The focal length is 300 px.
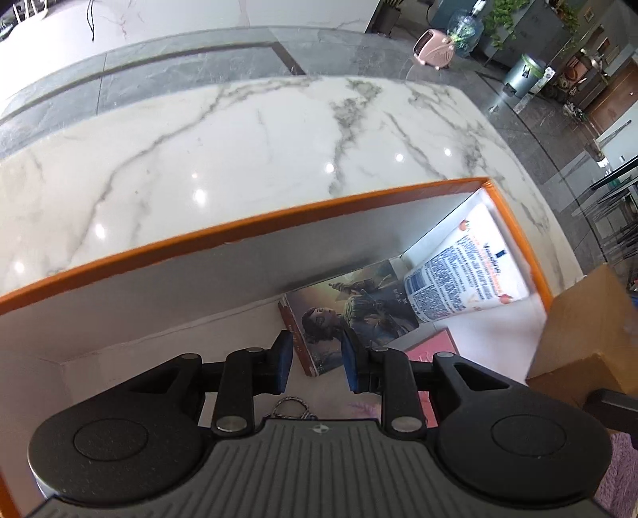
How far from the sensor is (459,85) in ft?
4.283

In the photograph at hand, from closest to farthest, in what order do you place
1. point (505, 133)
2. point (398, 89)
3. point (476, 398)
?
point (476, 398)
point (398, 89)
point (505, 133)

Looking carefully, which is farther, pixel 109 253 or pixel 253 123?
pixel 253 123

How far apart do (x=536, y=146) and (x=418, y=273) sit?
1875mm

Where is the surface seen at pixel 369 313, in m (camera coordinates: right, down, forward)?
(0.031, 0.029, 0.181)

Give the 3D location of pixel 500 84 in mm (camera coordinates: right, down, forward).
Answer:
(1365, -1375, 1619)

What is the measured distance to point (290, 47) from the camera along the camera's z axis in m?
0.986

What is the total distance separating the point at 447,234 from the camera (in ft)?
0.544

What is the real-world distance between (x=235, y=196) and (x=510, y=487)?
23.1cm

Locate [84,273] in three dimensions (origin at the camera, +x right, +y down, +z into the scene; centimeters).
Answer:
(-7.5, 0.2, 7.3)

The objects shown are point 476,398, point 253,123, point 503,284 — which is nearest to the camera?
point 476,398

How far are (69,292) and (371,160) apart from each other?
266mm

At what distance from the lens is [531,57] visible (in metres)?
1.341

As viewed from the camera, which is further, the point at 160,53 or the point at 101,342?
the point at 160,53

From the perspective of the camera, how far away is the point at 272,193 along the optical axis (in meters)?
0.230

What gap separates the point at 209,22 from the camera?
0.873m

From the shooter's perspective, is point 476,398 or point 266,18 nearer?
point 476,398

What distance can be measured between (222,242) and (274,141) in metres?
0.186

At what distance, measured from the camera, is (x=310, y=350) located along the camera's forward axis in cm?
16.5

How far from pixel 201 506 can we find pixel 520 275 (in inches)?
6.01

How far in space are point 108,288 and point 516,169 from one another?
0.525 metres

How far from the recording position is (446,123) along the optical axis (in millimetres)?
356

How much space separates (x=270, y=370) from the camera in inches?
3.61
